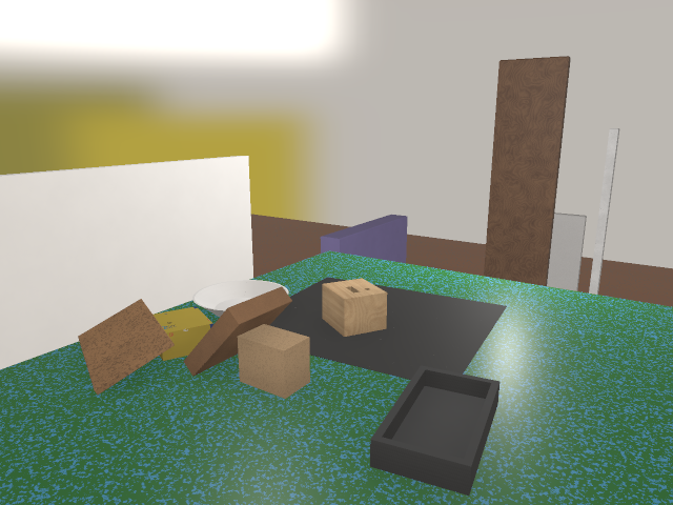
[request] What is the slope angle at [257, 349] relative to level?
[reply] 90 deg
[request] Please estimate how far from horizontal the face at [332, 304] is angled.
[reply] 90 deg
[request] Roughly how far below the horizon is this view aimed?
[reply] 14 deg
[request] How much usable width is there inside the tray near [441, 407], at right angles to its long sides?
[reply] 3 in
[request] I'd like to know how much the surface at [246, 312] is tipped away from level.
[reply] 45 deg
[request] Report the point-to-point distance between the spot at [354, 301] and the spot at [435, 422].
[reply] 9 in
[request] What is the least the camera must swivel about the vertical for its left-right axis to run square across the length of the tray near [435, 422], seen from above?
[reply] 25 deg
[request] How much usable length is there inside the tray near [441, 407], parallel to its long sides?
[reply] 5 in
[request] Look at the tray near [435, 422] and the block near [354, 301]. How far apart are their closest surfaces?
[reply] 6 in
